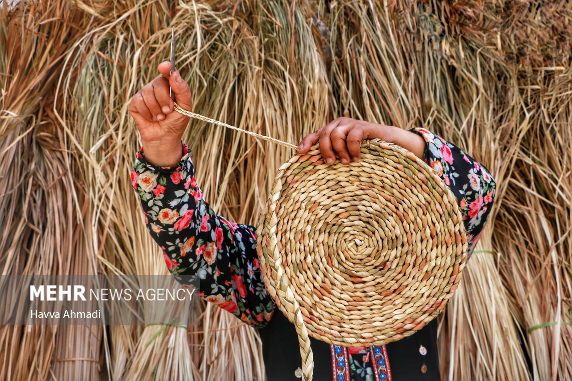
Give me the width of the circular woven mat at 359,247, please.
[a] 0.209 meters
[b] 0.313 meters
[b]
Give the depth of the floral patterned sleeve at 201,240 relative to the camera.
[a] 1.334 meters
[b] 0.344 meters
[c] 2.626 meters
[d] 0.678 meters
[a]
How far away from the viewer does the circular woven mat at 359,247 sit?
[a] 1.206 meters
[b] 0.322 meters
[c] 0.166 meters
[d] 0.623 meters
[a]
